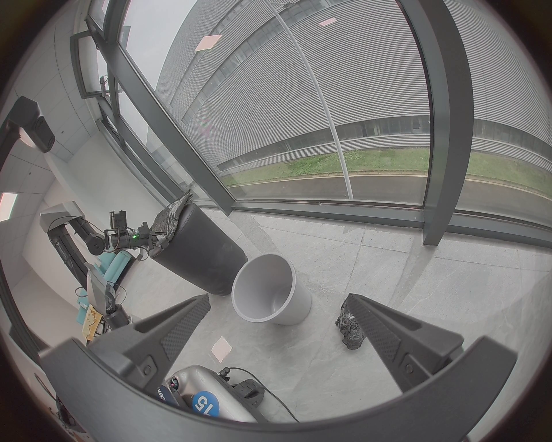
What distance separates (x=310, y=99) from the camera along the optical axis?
42.2 centimetres

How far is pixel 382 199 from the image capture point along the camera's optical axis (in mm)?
584

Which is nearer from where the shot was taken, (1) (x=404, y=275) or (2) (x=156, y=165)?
(1) (x=404, y=275)

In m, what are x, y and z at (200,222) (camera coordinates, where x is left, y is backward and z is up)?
(0.321, -0.594, -0.003)

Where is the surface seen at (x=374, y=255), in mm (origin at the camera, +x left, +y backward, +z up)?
(-401, -526, -136)

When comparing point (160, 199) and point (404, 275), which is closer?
point (404, 275)

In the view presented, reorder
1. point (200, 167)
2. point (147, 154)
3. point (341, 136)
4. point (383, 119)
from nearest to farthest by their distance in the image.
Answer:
point (383, 119), point (341, 136), point (200, 167), point (147, 154)

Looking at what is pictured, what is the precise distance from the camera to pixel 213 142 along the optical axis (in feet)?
2.886

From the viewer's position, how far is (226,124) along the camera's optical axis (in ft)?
2.319

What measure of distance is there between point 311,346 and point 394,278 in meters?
0.383

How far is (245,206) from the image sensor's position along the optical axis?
1.238m

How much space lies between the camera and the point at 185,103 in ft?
2.281

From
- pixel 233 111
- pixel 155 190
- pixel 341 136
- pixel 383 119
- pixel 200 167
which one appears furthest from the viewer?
pixel 155 190

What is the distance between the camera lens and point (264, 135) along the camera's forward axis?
0.659 m

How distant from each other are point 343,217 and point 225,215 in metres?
1.095

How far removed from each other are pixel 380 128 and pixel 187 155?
1256 mm

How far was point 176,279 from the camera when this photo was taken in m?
1.149

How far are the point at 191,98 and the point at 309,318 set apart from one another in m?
1.269

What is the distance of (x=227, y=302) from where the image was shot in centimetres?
72.7

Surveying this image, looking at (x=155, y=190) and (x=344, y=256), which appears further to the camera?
(x=155, y=190)

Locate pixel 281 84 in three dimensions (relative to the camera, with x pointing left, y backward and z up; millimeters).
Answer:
(-23, -424, 502)

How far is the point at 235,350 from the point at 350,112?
103.7 cm

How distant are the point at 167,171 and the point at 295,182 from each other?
90.02 inches
